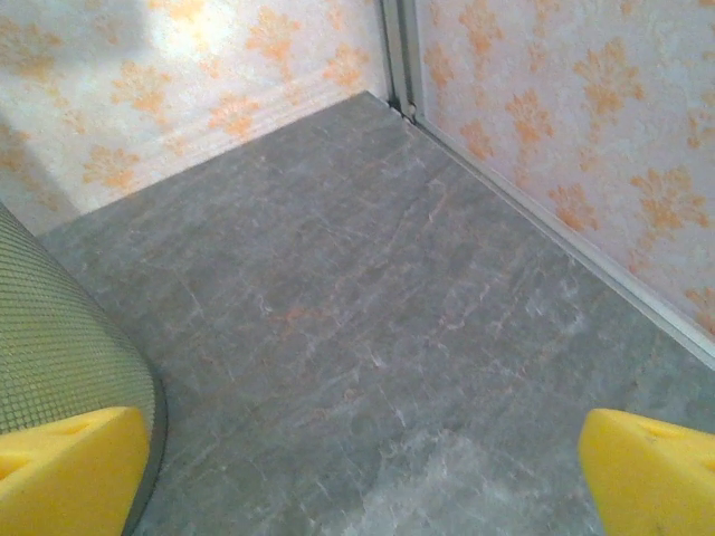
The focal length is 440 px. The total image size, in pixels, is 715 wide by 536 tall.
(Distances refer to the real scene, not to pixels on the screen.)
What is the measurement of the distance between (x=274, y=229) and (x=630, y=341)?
0.973 feet

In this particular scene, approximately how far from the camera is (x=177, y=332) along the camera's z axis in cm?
34.9

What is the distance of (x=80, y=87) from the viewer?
1.332 ft

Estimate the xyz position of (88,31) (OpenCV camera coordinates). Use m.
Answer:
(-0.242, -0.206, 0.383)

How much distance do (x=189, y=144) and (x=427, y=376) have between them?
1.217 ft

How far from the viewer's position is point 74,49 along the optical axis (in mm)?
386

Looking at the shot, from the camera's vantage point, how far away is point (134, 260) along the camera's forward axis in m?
0.414

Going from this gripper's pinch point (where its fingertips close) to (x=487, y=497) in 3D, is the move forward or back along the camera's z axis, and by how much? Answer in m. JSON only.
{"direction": "forward", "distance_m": 0.143}

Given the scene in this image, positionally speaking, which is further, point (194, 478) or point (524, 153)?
point (524, 153)

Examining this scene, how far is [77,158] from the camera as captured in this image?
1.446 feet

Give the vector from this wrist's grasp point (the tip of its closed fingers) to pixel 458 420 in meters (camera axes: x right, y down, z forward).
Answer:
(0.059, 0.060, 0.173)

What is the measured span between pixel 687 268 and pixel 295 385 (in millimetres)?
294

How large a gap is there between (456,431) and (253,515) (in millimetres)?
129

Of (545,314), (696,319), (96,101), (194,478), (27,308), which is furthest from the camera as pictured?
(96,101)

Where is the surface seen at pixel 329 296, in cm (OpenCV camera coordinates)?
(-2.6, 2.5, 34.5)

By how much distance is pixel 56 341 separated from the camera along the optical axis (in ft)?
0.739

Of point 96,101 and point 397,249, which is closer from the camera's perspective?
point 397,249

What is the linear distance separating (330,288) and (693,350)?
248 mm

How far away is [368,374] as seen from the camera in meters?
0.296

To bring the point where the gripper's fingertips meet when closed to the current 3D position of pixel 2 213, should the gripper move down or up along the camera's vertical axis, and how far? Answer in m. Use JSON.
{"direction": "up", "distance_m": 0.062}

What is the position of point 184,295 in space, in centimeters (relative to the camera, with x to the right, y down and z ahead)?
(-15.2, 2.7, 37.4)

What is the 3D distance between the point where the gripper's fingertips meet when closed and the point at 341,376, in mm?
210

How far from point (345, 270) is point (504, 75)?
23.2 centimetres

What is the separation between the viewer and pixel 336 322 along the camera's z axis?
1.076ft

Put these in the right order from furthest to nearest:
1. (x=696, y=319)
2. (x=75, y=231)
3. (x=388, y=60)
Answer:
(x=388, y=60)
(x=75, y=231)
(x=696, y=319)

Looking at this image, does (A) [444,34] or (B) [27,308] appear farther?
(A) [444,34]

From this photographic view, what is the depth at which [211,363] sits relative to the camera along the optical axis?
1.063 ft
